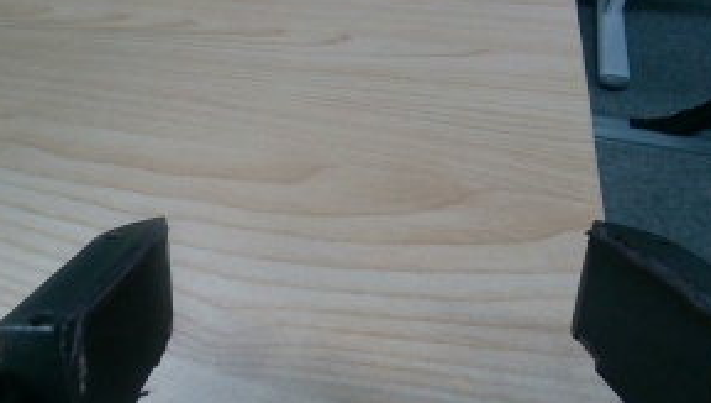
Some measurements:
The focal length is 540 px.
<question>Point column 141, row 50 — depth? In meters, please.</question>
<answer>Roughly 0.253 m</answer>
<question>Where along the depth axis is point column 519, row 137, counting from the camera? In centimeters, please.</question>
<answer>Roughly 20.7 cm</answer>
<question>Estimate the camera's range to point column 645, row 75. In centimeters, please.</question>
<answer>Roughly 143.2 cm</answer>
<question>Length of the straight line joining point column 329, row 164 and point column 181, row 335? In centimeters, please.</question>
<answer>Roughly 8.2 cm</answer>
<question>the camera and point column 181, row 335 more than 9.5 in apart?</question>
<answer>No</answer>
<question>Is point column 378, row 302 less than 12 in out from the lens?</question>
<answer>Yes</answer>
